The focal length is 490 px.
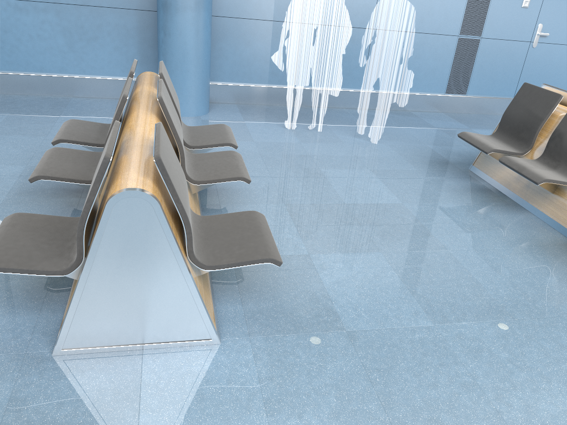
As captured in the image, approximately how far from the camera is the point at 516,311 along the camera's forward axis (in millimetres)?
2773

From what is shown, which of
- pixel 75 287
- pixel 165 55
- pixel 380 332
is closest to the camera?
pixel 75 287

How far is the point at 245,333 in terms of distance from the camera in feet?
7.83

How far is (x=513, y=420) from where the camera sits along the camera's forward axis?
81.1 inches

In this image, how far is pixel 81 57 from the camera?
18.9 ft

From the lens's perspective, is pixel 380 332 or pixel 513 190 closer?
pixel 380 332

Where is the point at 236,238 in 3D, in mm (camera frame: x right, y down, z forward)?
(-233, 126, 2412)

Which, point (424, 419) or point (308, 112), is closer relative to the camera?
point (424, 419)

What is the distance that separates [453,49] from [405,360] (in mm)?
5511

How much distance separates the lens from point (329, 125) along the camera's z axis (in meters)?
5.86

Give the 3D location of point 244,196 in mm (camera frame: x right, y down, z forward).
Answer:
(-303, -127, 3816)

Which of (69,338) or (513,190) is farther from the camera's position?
(513,190)

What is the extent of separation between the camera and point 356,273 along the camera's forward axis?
2972 millimetres

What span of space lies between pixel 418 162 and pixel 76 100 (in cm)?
396

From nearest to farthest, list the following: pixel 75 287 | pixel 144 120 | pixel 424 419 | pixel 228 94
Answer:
pixel 424 419, pixel 75 287, pixel 144 120, pixel 228 94

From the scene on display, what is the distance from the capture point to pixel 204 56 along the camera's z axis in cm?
544

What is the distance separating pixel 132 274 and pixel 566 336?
2.24 metres

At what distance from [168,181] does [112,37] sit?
14.7 ft

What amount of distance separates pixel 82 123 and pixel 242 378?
8.39 ft

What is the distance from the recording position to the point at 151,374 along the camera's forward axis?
82.5 inches

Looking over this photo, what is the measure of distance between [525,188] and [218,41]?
12.7 ft

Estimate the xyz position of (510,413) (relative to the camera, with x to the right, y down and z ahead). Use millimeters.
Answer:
(967, 857, 2090)

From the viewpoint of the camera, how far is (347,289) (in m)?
2.81
